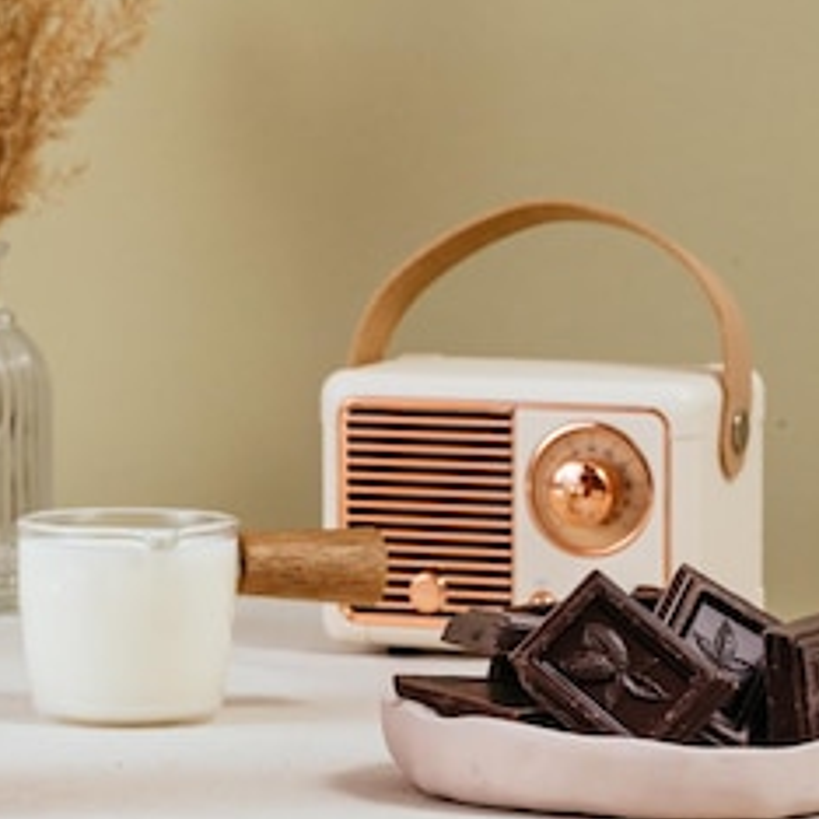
Quick check: width of the vintage radio at x=537, y=456? Answer in a sentence. It's about 10.3 cm across.
What's the 3D distance the white ceramic plate at x=642, y=768 to the vintage radio at x=537, y=456? Answer in a sentence. My estimate is 22.7 cm.
the depth at the white ceramic plate at x=642, y=768? Tell me briefly. Roughly 101.8 cm from the viewpoint.
Give me the range from the camera to the vintage radio at x=537, y=456. Tell me briefly. 123.8 cm or so.
